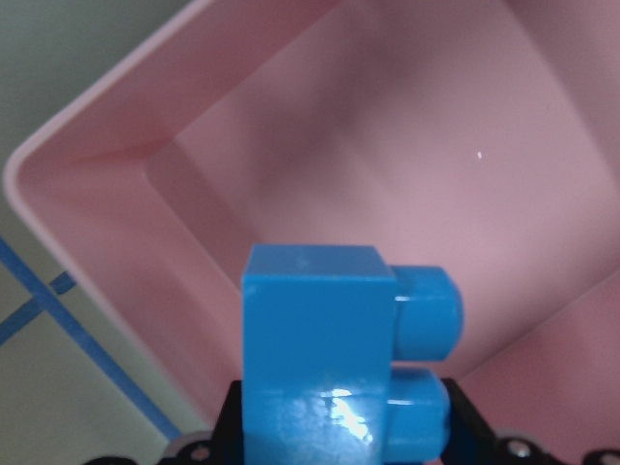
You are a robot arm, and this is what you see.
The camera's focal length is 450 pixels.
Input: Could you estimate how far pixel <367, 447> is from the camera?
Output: 109 millimeters
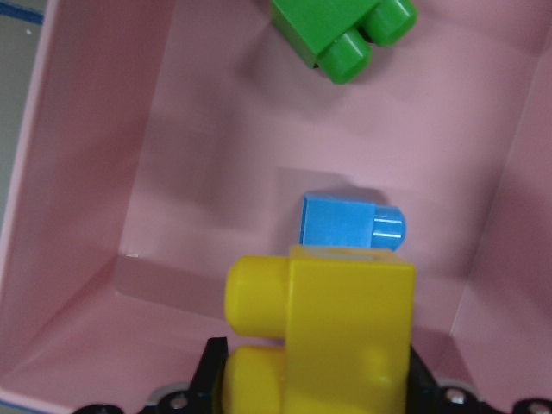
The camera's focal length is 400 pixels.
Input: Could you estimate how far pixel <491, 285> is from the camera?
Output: 240 millimeters
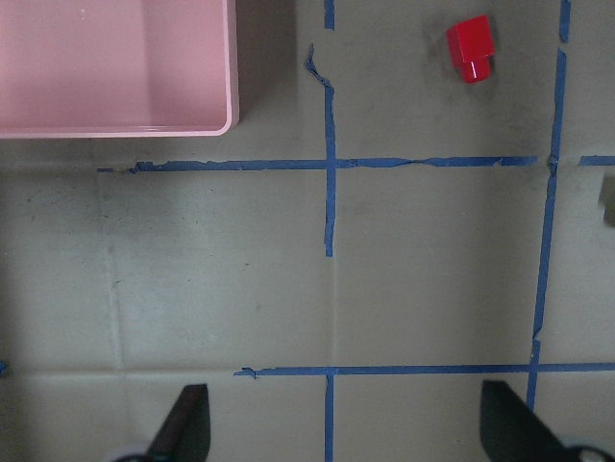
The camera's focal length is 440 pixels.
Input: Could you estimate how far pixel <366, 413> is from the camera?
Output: 532 millimeters
